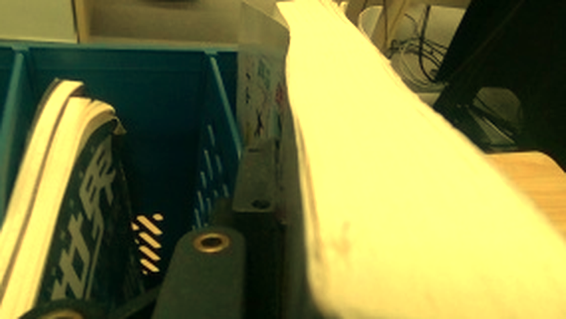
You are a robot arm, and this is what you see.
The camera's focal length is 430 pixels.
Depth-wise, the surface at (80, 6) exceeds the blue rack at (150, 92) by 113.6 cm.
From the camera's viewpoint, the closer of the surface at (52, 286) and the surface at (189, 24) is the surface at (52, 286).
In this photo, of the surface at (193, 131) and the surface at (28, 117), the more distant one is the surface at (193, 131).
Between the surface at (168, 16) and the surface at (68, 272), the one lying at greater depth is the surface at (168, 16).
